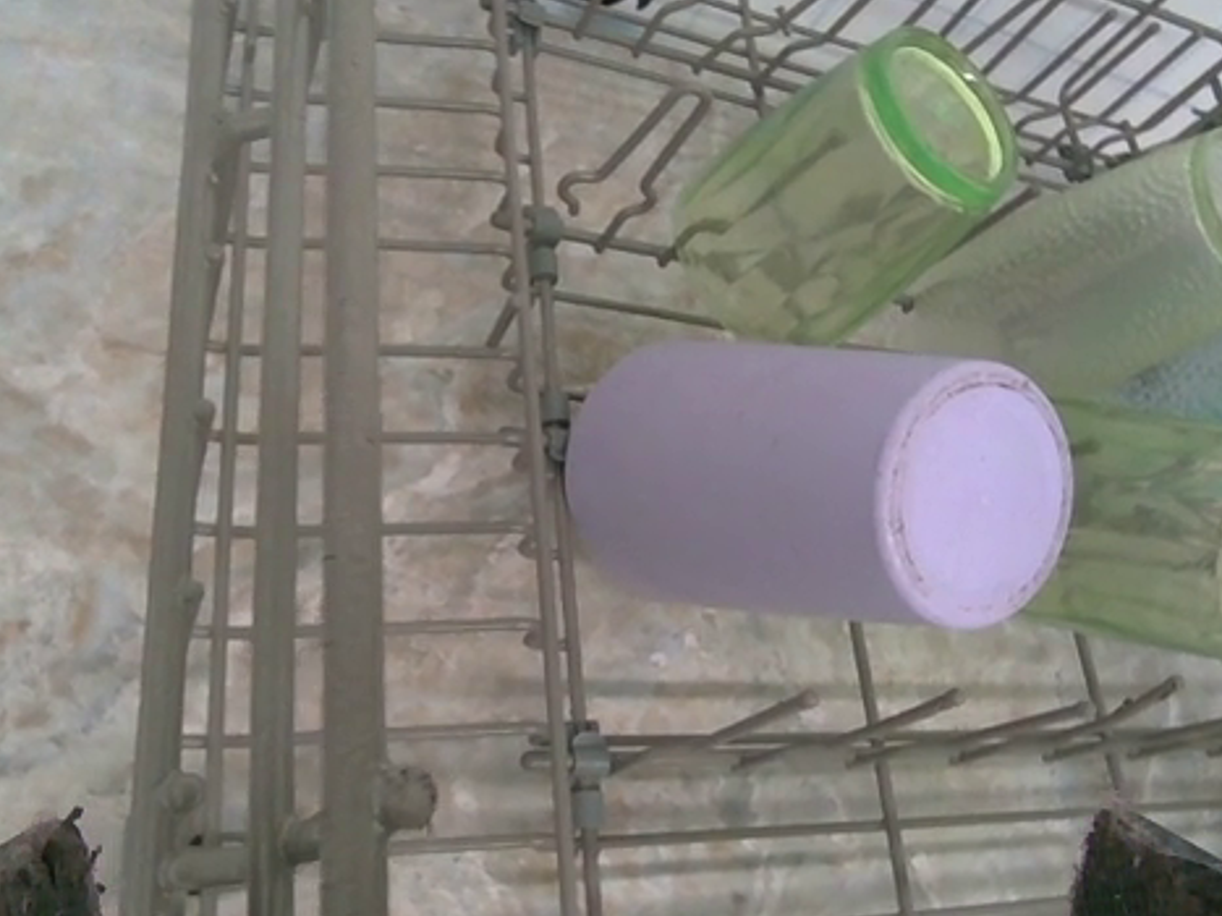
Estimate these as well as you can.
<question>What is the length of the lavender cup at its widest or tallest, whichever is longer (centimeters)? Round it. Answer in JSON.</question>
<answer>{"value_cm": 14}</answer>
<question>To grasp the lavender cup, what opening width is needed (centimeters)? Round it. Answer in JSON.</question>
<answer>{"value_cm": 7}</answer>
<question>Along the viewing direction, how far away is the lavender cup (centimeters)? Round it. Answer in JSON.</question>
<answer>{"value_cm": 24}</answer>
